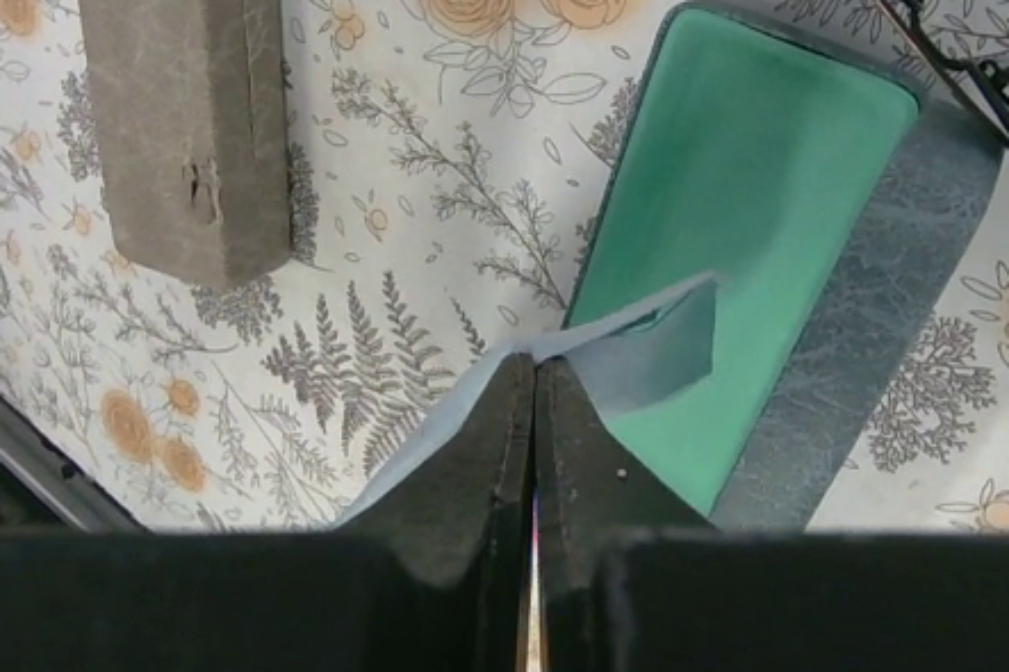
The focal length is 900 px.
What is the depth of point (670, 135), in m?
0.220
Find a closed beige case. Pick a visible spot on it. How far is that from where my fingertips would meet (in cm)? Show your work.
Where the fingertips would meet: pixel (531, 376), depth ≈ 14.9 cm
Closed beige case: pixel (174, 35), depth ≈ 28.9 cm
Forward = object depth - fingertip depth = 28.9 - 14.9 = 14.0 cm
Right of the fingertips ≈ -11.8 cm
Down from the fingertips ≈ -9.3 cm
Straight-line distance = √(forward² + right² + down²) = √(14.0² + (-11.8)² + (-9.3)²) = 20.5 cm
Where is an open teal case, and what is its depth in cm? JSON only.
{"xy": [761, 253], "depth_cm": 20.6}
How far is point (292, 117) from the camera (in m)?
0.320
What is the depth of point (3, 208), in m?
0.439
